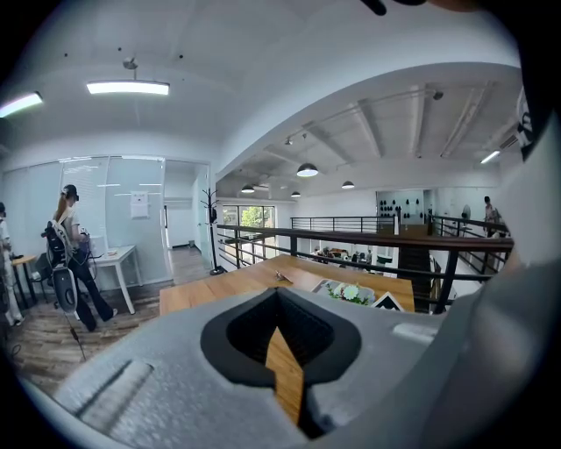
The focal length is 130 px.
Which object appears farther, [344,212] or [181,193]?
[344,212]

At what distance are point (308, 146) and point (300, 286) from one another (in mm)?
4880

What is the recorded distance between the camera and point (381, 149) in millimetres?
4012

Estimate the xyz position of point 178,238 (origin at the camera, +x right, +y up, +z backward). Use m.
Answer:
(-4.143, -0.665, -4.726)

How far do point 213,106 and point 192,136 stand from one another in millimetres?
787

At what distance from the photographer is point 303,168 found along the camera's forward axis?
2.999 metres

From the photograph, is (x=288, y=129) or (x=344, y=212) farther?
(x=344, y=212)

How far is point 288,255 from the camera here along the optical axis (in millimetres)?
1205

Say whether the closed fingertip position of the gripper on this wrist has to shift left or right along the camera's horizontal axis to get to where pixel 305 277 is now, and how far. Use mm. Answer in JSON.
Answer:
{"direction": "right", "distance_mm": 157}

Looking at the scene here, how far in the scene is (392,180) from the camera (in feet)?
15.209

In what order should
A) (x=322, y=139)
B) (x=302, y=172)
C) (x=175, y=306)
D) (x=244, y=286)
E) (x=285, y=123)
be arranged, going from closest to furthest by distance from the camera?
(x=175, y=306), (x=244, y=286), (x=285, y=123), (x=302, y=172), (x=322, y=139)

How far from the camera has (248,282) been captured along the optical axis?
728 mm

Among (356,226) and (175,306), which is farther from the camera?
(356,226)

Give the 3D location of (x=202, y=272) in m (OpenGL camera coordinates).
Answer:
(-1.725, -1.153, -2.695)

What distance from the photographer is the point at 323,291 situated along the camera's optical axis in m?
0.565

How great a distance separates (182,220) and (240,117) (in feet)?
15.468

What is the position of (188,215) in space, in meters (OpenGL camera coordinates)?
(-3.798, 0.288, -4.956)

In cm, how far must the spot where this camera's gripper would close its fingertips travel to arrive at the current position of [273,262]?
97.4

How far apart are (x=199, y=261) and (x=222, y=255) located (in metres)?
1.006

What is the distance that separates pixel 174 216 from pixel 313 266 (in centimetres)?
583.0

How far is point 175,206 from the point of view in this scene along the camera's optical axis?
460.5 centimetres

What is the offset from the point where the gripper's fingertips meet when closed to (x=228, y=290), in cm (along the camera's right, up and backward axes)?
(-27.6, -31.6, -53.1)

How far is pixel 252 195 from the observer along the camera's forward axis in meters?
6.605

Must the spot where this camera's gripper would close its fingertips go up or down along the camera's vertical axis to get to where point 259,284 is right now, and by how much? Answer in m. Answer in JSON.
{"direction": "down", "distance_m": 0.302}

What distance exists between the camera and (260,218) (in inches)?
305.76

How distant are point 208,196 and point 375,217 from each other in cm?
664.6

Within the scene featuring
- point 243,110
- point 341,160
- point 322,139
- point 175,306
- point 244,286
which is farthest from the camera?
point 341,160
